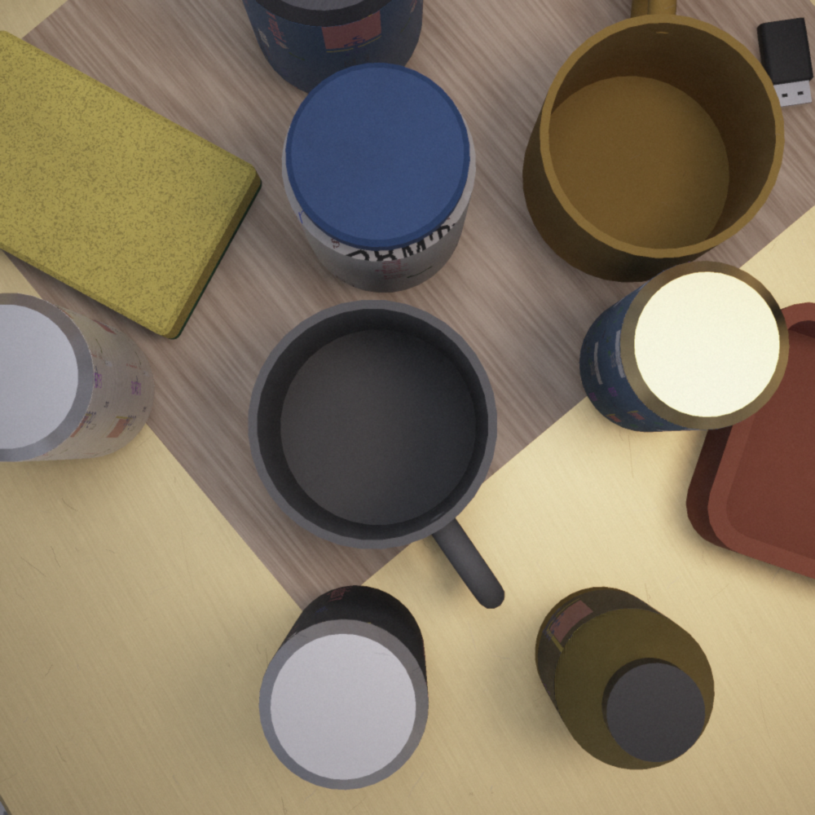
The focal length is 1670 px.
1. depth of the can near (67, 383)
520 millimetres
2. How much is the distance from the mug near (377, 432) to the sponge near (112, 191)?
136 millimetres
3. If I'm looking through this camera, how far away is the sponge near (112, 191)?
625 millimetres
4. which is nearer, the spot at pixel (382, 718) or the spot at pixel (700, 238)
the spot at pixel (382, 718)
5. From this vantage point, how far off is the mug near (377, 432)?
649 millimetres
6. What distance separates the spot at pixel (129, 350) from the camera?
612 millimetres
7. Find the distance between the spot at pixel (699, 566) and the camera.
652 millimetres
